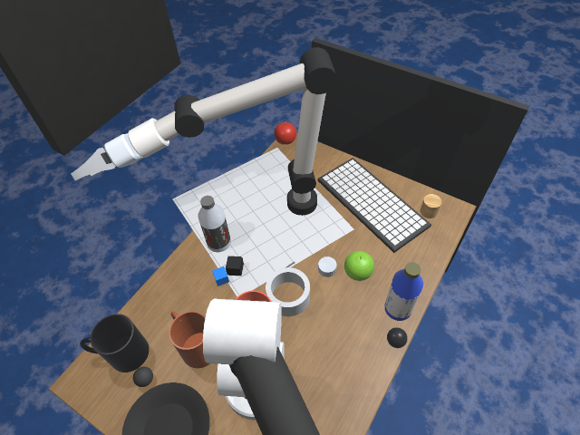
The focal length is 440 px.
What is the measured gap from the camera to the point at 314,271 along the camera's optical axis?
1.072m

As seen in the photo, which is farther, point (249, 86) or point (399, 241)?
point (399, 241)

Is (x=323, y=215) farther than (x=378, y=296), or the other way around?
(x=323, y=215)

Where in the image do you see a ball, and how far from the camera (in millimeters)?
(397, 337), 925 millimeters

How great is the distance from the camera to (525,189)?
1.983 m

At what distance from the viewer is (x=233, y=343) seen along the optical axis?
2.196ft

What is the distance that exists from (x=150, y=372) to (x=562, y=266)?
1.596 meters

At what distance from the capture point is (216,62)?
2.636m

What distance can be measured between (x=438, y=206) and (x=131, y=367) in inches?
31.74

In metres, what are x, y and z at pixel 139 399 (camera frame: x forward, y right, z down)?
(0.886, -0.301, 0.362)

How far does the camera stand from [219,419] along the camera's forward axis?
87.9 centimetres

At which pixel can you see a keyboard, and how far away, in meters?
(374, 204), 1.168 meters

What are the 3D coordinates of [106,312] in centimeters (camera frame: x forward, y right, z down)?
(169.0, -69.8, 36.0)

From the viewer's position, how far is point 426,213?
1145 mm

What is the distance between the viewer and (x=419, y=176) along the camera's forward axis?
57.42 inches

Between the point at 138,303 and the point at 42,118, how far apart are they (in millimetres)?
1398

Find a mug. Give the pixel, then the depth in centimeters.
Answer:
[188, 337], 97.7 centimeters

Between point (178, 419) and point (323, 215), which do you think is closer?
point (178, 419)

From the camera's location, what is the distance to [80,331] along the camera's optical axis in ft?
5.404

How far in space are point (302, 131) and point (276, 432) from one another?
597 mm
